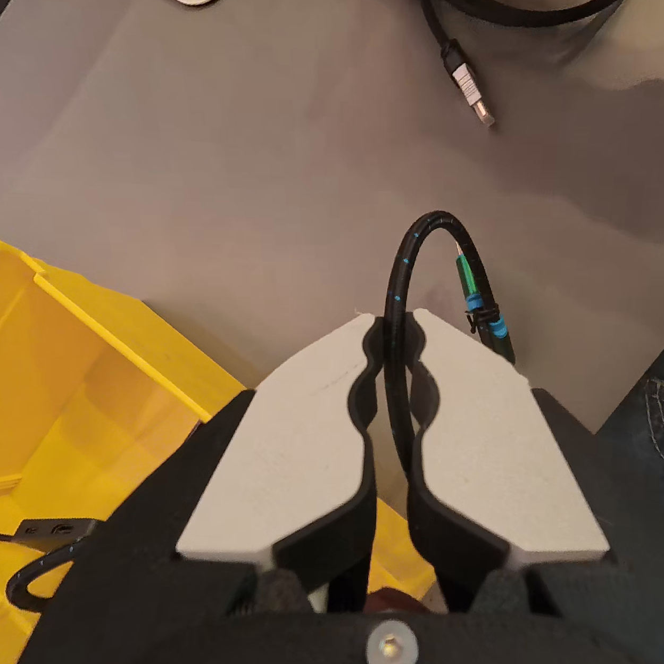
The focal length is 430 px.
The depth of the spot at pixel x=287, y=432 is 85mm.
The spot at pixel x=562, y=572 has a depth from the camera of 54mm.
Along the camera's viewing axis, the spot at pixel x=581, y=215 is 258mm out.
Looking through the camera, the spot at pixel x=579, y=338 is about 251mm away.
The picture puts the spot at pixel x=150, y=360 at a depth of 231mm.
